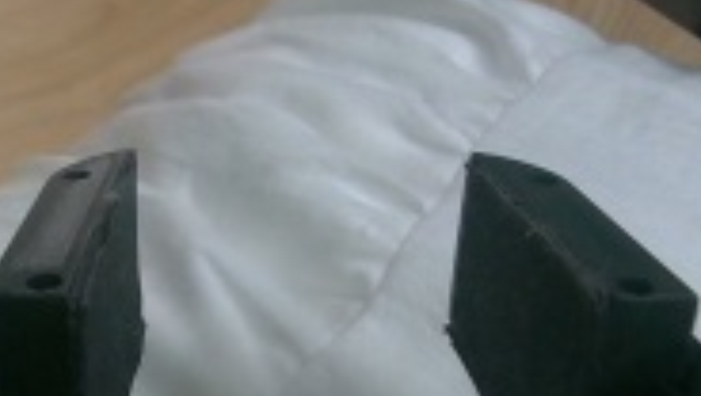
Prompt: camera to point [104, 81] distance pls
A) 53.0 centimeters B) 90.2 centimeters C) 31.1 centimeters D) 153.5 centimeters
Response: C

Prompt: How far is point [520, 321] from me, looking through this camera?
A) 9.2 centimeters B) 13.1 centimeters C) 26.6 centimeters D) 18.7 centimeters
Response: A

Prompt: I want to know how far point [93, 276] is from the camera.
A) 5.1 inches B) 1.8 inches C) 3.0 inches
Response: C

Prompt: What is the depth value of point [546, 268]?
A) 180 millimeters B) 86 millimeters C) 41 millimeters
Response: B

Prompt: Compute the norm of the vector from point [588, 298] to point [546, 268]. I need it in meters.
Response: 0.008 meters

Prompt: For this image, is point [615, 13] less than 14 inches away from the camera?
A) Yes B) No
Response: B

